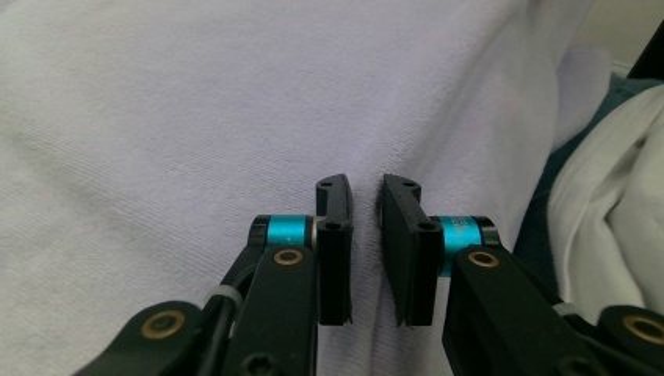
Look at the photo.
Input: What's the camera's distance to pixel (x=392, y=91)? Tell me briefly.
Output: About 143 mm.
Input: how far away is pixel (x=3, y=246) from pixel (x=636, y=130)
Tell me briefly.
Output: My estimate is 337 mm.
Input: please estimate depth for pixel (x=82, y=248)
Tell me briefly.
Output: It's roughly 114 mm from the lens.
Input: what depth is pixel (x=636, y=130) at
Tell me briefly.
Output: Somewhere near 225 mm.
Input: how far away is pixel (x=3, y=246) from the camera in this shot
Tell me briefly.
Output: The camera is 114 mm from pixel (x=3, y=246).
